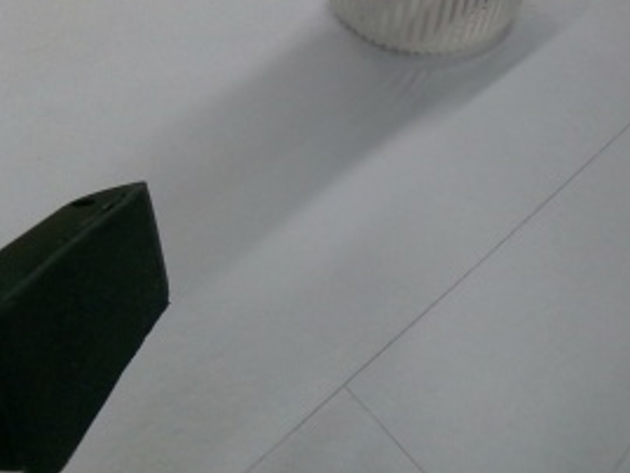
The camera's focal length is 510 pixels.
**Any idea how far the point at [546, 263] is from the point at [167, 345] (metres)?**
~0.165 m

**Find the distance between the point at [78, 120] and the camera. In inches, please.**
~10.2 in

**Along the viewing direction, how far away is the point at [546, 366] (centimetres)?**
~19.6 cm

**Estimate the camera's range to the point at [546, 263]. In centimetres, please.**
~22.1 cm

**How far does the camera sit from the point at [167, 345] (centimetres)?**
~20.1 cm

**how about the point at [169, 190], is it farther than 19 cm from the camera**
yep

